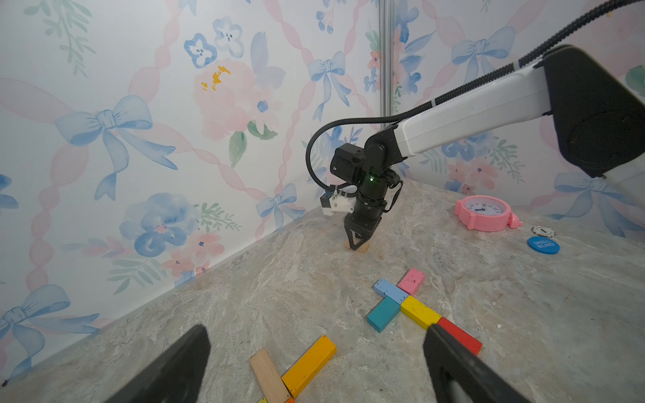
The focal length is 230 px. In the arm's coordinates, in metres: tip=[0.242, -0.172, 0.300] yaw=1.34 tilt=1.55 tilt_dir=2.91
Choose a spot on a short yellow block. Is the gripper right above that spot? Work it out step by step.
Short yellow block: pixel (413, 308)
Going straight down, the gripper lands: below the image
Error right in the image ≈ 0.127 m
Error up in the image ≈ 0.212 m
Image right, in the arm's axes = (cos(yaw), sin(yaw)) = (cos(1.34), sin(1.34)) = (0.229, 0.973)
Image up, in the arm's axes = (-sin(yaw), cos(yaw)) = (-0.973, 0.229)
Move = error right × image right + error up × image up = 0.127 × (0.229, 0.973) + 0.212 × (-0.973, 0.229) = (-0.177, 0.172) m
Goal = tip + move = (0.242, -0.172) + (-0.177, 0.172) = (0.065, 0.000) m
Length of the move = √((-0.177)² + 0.172²) = 0.247 m
Lined up (within 0.02 m)? 0.247 ≥ 0.02, so no
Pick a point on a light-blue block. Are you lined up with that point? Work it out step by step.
Light-blue block: pixel (386, 288)
Going straight down, the gripper lands: below the image
Error right in the image ≈ 0.093 m
Error up in the image ≈ 0.257 m
Image right, in the arm's axes = (cos(yaw), sin(yaw)) = (cos(1.34), sin(1.34)) = (0.229, 0.973)
Image up, in the arm's axes = (-sin(yaw), cos(yaw)) = (-0.973, 0.229)
Move = error right × image right + error up × image up = 0.093 × (0.229, 0.973) + 0.257 × (-0.973, 0.229) = (-0.229, 0.149) m
Goal = tip + move = (0.242, -0.172) + (-0.229, 0.149) = (0.013, -0.023) m
Length of the move = √((-0.229)² + 0.149²) = 0.273 m
Lined up (within 0.02 m)? 0.273 ≥ 0.02, so no
